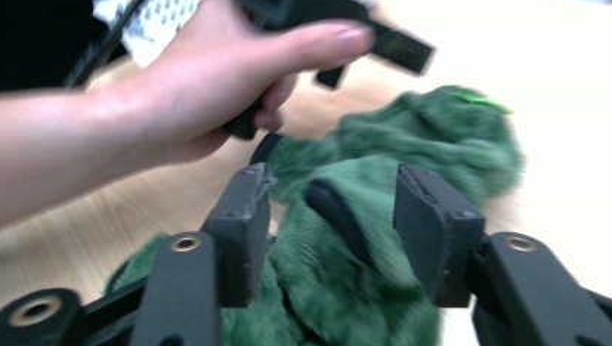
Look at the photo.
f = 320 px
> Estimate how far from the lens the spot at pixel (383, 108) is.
0.256 meters
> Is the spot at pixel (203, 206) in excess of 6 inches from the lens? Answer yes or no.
Yes
